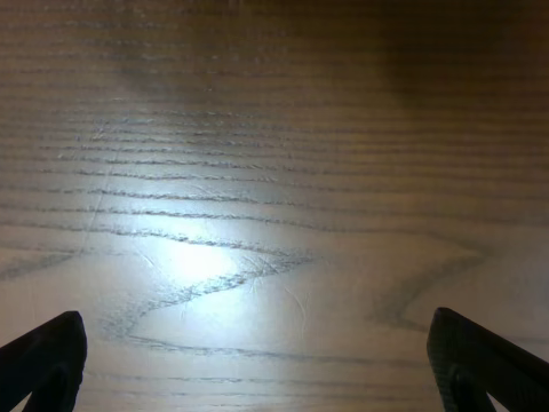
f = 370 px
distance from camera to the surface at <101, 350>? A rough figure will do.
The depth is 19 cm.
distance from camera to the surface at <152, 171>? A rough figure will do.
The depth is 16 cm.
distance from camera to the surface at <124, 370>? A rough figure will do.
The depth is 20 cm.
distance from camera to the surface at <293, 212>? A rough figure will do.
The depth is 17 cm.
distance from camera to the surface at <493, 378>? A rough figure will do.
The depth is 7 cm.
